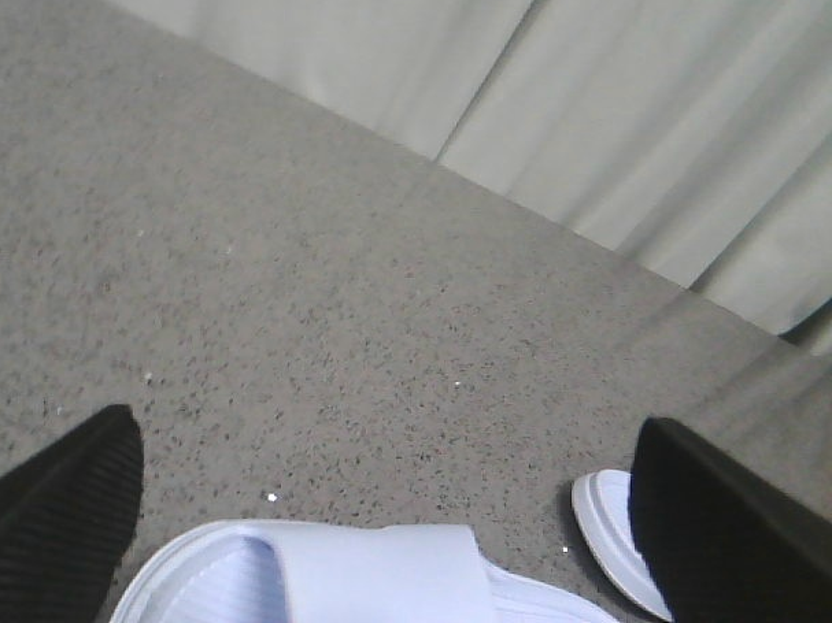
In the tool frame, the up-or-down offset from the tool line to the slipper at pixel [233, 571] is 11 cm down.
The lateral shift required before the jaws line up with the slipper at pixel [233, 571] is 6 cm to the left.
To be level with the slipper at pixel [233, 571], the gripper must still advance 9 cm.
